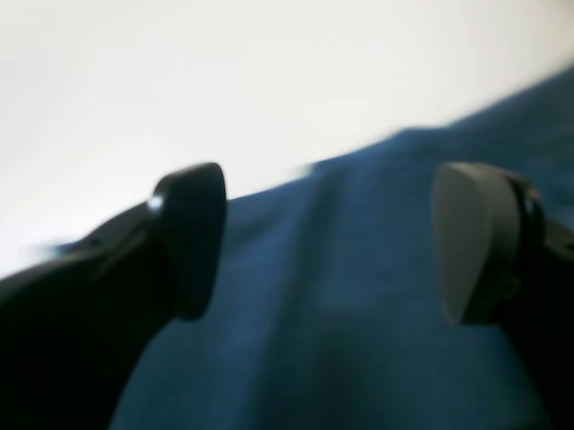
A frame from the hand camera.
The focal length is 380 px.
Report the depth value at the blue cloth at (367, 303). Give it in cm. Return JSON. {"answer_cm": 20.9}
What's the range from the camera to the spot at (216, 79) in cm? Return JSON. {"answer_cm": 28.9}
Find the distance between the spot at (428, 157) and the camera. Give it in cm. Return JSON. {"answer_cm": 25.9}
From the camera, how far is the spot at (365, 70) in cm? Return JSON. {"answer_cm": 30.6}
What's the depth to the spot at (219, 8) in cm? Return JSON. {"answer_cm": 32.8}
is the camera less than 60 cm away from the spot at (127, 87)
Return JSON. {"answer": true}
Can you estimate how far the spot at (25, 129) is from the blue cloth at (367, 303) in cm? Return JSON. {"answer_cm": 23.6}
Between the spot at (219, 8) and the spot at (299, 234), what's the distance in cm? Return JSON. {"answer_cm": 22.3}
